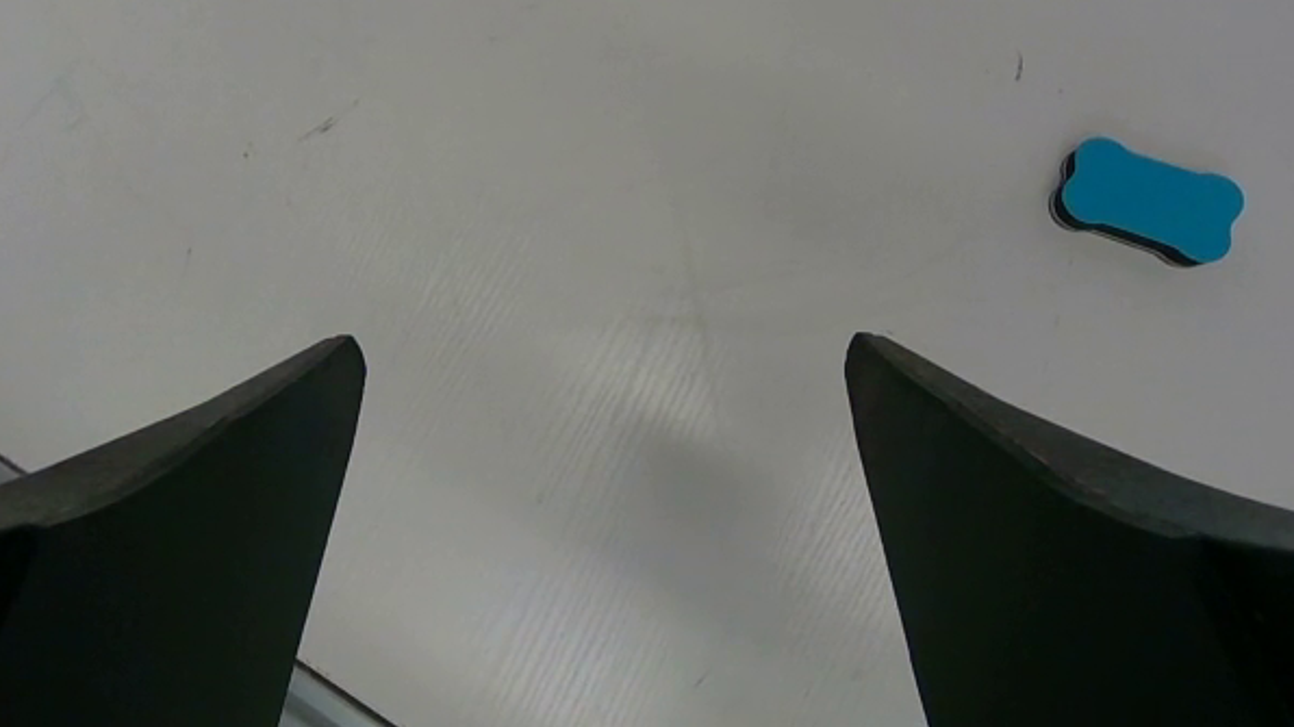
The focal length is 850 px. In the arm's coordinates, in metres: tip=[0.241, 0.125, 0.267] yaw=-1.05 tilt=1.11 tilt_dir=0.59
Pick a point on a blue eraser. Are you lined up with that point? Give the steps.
Blue eraser: at (1138, 200)
Spot straight below the gripper: (679, 412)
Gap right in the image ≈ 0.206 m
Gap up in the image ≈ 0.090 m
Image right, in the arm's axes = (cos(yaw), sin(yaw)) = (cos(-1.05), sin(-1.05)) = (0.498, -0.867)
Image up, in the arm's axes = (-sin(yaw), cos(yaw)) = (0.867, 0.498)
Move = gap right × image right + gap up × image up = 0.206 × (0.498, -0.867) + 0.090 × (0.867, 0.498) = (0.181, -0.134) m
New position = tip + move = (0.241, 0.125) + (0.181, -0.134) = (0.422, -0.009) m
Distance to move = √(0.181² + (-0.134)²) = 0.225 m
Lined up (within 0.02 m)? 0.225 ≥ 0.02, so no
